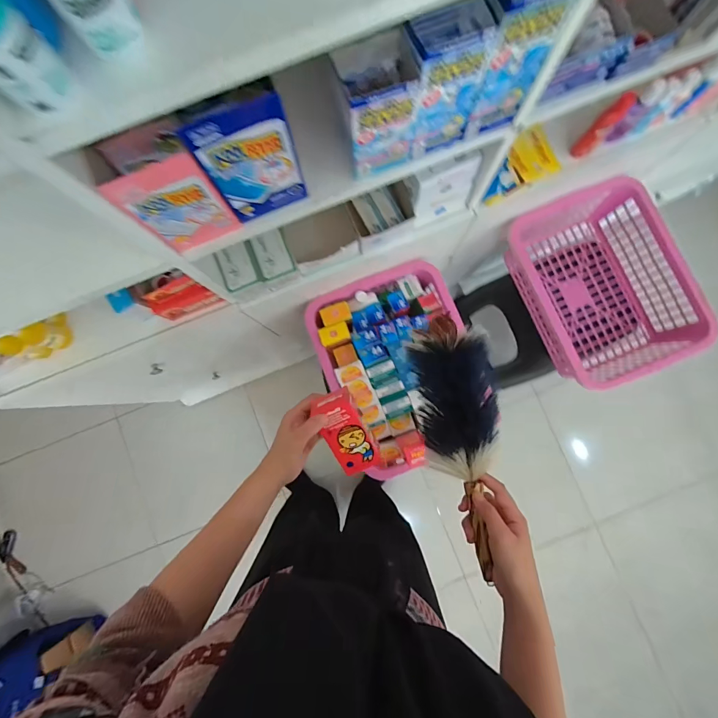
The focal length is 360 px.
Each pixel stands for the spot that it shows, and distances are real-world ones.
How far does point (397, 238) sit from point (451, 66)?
1.063 feet

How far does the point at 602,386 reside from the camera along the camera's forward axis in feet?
2.473

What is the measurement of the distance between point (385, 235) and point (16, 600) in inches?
66.55

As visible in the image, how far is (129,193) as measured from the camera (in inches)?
13.46

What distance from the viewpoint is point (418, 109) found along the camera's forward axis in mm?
386

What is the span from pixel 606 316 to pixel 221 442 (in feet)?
4.427

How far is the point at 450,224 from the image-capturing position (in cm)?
73.5

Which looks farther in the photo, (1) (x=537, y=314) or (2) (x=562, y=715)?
(1) (x=537, y=314)

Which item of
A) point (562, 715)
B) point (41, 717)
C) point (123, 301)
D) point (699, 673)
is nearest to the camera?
point (41, 717)

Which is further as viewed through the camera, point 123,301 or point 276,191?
point 123,301

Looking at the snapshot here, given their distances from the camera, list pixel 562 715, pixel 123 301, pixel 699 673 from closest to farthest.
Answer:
pixel 562 715 < pixel 123 301 < pixel 699 673

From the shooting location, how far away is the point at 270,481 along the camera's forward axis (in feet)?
1.430

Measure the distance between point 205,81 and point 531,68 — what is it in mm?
342

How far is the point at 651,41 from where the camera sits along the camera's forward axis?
450 mm

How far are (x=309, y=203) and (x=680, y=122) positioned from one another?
75.8 cm

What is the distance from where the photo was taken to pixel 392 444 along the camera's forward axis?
78.0cm

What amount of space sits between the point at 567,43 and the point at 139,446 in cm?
157.8

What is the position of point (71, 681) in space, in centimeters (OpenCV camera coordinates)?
(-20.7, 23.2, 25.8)

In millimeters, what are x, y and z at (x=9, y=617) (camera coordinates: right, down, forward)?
(-1152, 852, 1183)

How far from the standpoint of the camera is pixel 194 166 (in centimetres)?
35.3

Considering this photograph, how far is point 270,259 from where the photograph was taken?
619 mm

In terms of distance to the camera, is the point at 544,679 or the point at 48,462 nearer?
the point at 544,679

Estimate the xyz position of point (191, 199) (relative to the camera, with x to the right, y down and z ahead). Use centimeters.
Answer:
(-18.4, -17.5, 39.4)
